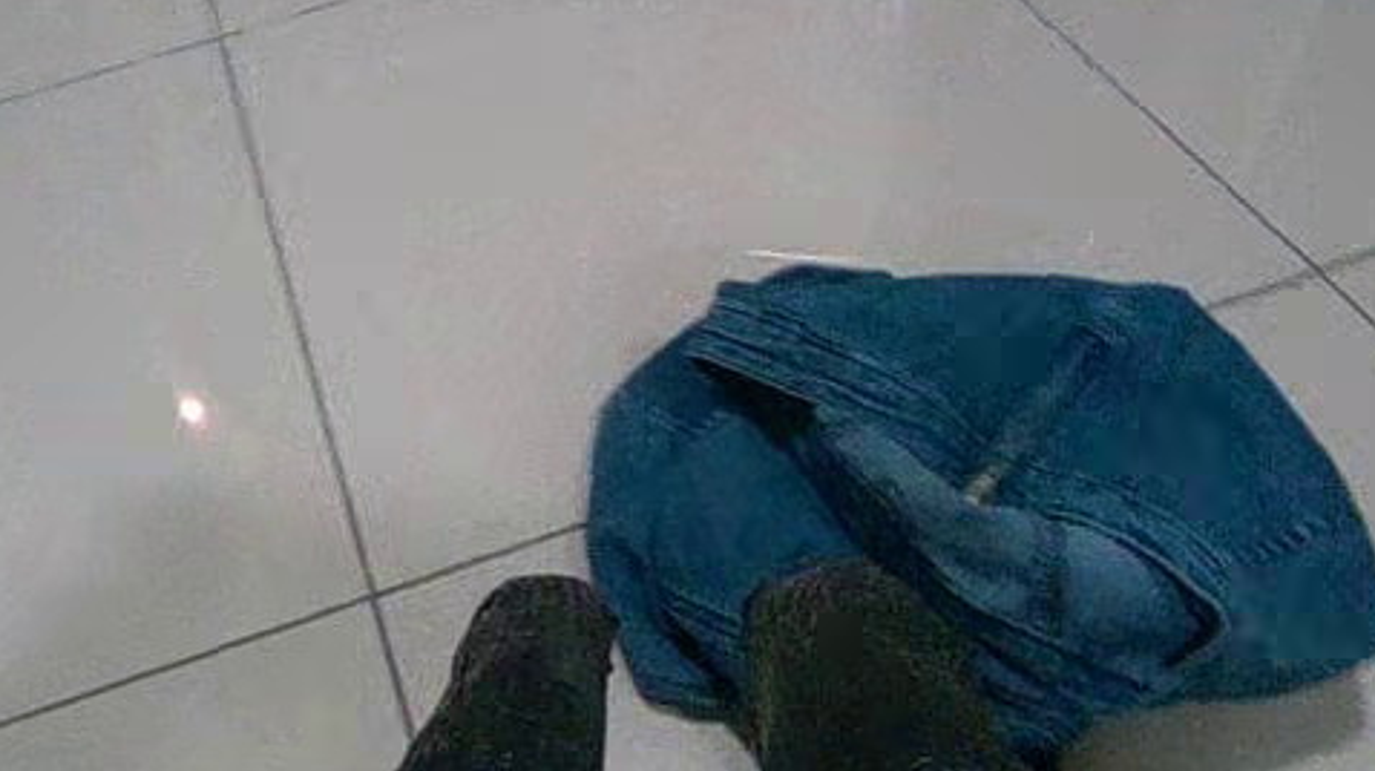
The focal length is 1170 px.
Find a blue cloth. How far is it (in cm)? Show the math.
Pixel: (1057, 450)
Edges: (591, 504), (1367, 533)
Size in pixels = sqrt((1367 - 591)**2 + (533 - 504)**2) = 777 px
Real size ~ 38.6 cm
Distance from the camera = focal length * real size / size in pixels = 1170 * 38.6 / 777 = 58.1 cm
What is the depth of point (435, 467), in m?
0.711
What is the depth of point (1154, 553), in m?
0.539
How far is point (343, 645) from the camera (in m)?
0.651
